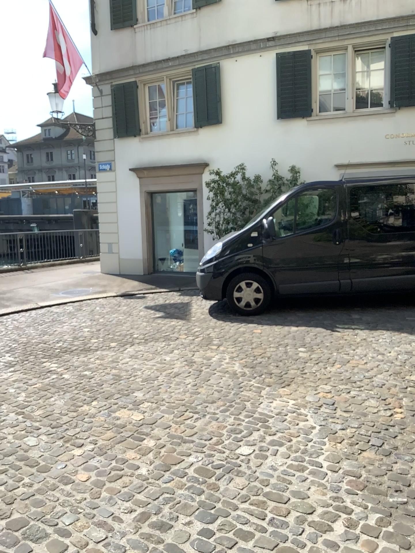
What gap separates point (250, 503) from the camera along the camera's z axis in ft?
7.70

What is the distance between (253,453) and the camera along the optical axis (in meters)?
2.83

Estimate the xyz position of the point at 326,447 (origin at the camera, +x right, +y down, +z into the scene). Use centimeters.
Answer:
(73, 107, 287)

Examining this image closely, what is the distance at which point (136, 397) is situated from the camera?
3.83m

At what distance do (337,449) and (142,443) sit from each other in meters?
1.24

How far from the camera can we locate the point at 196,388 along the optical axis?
3.95 meters

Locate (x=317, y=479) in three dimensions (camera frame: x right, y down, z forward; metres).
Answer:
(0.60, 1.12, 2.53)

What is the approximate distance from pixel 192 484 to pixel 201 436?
560 mm

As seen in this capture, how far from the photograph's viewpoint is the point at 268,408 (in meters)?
3.49

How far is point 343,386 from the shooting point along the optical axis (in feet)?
12.6

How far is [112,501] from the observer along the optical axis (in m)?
2.42

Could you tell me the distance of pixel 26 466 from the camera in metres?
2.83

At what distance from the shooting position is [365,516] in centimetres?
221

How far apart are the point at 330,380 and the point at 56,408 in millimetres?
2302

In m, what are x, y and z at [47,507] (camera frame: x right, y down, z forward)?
(-0.83, 1.21, 2.40)
